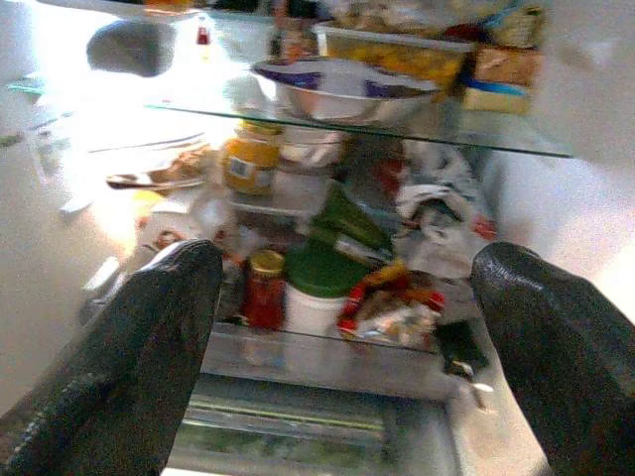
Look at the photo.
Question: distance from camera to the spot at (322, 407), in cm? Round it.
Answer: 52cm

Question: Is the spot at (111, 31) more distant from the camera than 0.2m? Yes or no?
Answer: yes

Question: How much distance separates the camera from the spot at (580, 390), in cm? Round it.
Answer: 6cm

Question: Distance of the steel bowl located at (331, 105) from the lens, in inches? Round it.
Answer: 12in

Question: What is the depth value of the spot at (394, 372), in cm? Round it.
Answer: 50cm

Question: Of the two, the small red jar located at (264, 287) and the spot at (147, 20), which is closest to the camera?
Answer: the spot at (147, 20)

